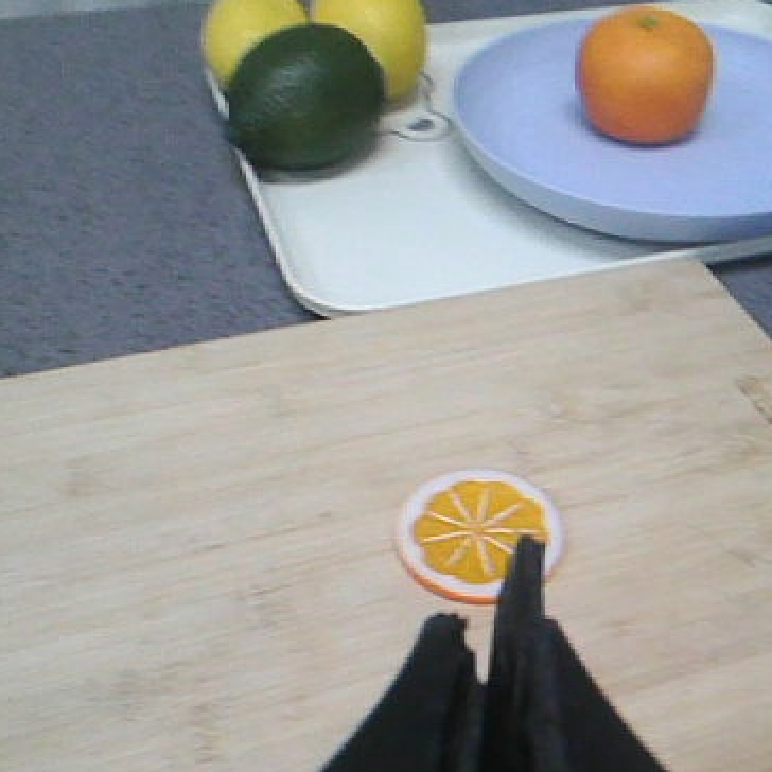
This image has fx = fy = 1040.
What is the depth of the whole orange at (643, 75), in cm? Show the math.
Actual size: about 6.9 cm
Opposite edges: (577, 75), (711, 75)
Apparent size = 711 - 577 = 134 px
Depth = focal length * actual size / apparent size = 1040 * 6.9 / 134 = 53.6 cm
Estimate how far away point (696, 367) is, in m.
0.424
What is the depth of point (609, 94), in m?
0.539
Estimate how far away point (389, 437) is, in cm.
38.5
